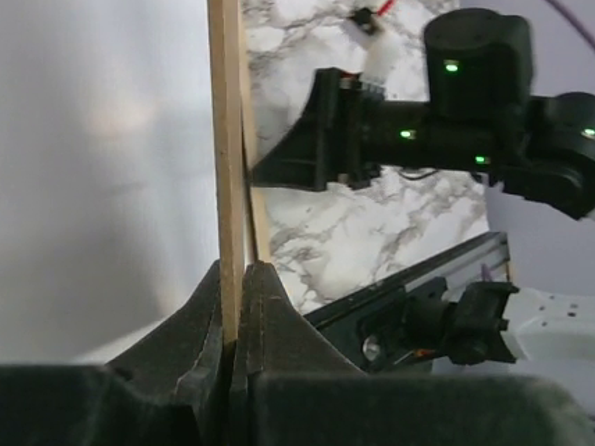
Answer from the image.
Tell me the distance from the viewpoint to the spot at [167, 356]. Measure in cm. 8.1 centimetres
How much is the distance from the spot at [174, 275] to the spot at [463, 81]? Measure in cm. 27.8 centimetres
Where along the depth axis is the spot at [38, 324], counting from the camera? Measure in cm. 38.3 centimetres
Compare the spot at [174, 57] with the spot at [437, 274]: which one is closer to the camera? the spot at [174, 57]
